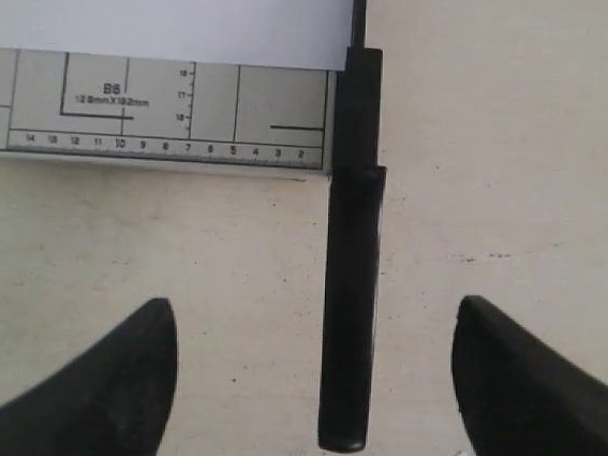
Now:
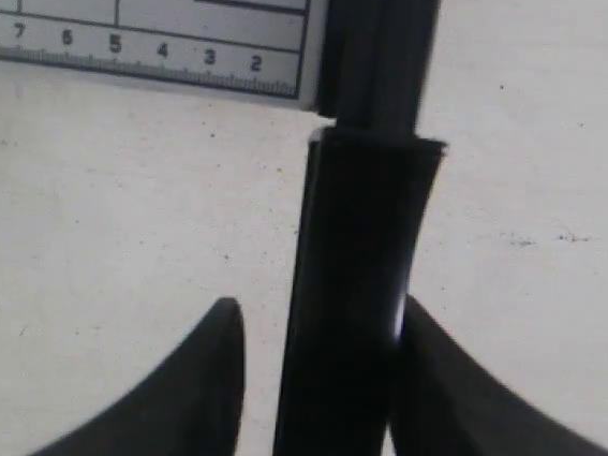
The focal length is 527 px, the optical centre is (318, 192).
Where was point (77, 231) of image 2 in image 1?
[195, 268]
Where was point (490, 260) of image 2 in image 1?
[449, 272]
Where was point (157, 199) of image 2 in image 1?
[243, 245]
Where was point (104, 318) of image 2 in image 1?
[209, 325]
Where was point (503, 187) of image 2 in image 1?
[449, 225]
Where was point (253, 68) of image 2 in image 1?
[299, 156]
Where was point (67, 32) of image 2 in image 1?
[210, 146]
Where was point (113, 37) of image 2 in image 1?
[232, 147]
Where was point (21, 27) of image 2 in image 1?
[189, 145]
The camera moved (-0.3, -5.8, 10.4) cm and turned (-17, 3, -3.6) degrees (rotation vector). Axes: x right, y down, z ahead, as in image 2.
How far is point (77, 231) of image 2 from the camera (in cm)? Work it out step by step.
Match in image 1: (195, 268)
Lens distortion: small
Without the rotation = (195, 268) rotated by (17, -3, 3.6) degrees = (165, 102)
Shift in y = 102 - 231 = -129 px
Pixels from centre = 102 - 192 = -90 px
Depth = (focal length * move down - pixels from centre * move ahead) / shift = (527 * (-5.8) - (-90) * 10.4) / (-129) = (-3056.6 - (-936)) / (-129) = -2120.6 / (-129) = 16.4 cm
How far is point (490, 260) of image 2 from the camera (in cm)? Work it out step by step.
Match in image 1: (449, 272)
Lens distortion: small
Without the rotation = (449, 272) rotated by (17, -3, 3.6) degrees = (419, 122)
Shift in y = 122 - 260 = -138 px
Pixels from centre = 122 - 192 = -70 px
Depth = (focal length * move down - pixels from centre * move ahead) / shift = (527 * (-5.8) - (-70) * 10.4) / (-138) = (-3056.6 - (-728)) / (-138) = -2328.6 / (-138) = 16.9 cm
